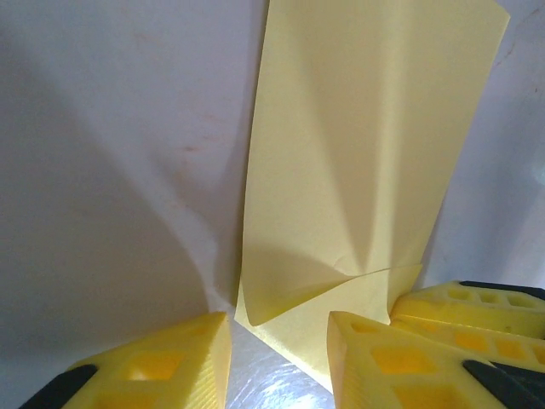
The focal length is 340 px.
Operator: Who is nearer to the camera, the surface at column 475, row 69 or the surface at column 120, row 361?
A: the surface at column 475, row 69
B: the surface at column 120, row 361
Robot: B: the surface at column 120, row 361
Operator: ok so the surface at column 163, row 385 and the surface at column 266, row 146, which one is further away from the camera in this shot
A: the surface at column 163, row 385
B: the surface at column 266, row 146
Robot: B: the surface at column 266, row 146
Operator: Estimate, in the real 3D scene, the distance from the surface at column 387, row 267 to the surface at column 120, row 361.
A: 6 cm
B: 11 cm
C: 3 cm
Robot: B: 11 cm
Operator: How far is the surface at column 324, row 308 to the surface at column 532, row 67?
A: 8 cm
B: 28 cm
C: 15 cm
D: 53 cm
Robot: C: 15 cm
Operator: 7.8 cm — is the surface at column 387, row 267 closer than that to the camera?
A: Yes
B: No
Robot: B: No
